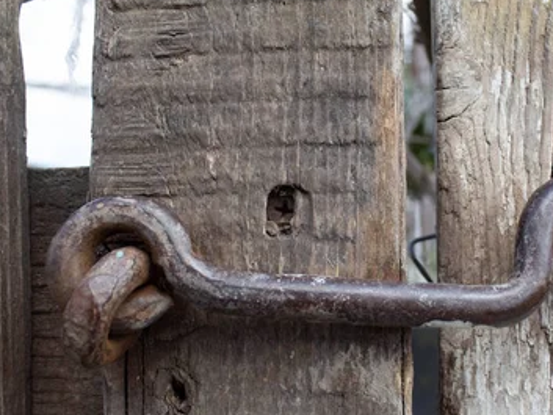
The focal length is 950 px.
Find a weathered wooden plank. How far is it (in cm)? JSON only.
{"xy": [50, 359], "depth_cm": 33.0}
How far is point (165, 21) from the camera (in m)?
0.29
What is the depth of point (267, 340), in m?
0.29
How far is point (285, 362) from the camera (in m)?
0.29
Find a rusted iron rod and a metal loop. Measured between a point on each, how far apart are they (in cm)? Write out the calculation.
Rusted iron rod: at (362, 293), depth ~ 26.8 cm
Metal loop: at (110, 304), depth ~ 26.0 cm
Difference across the image ~ 6.9 cm
Depth difference = 26.8 - 26.0 = 0.8 cm
Straight-line distance = sqrt(difference across the image**2 + depth difference**2) = sqrt(6.9**2 + 0.8**2) = 6.9 cm
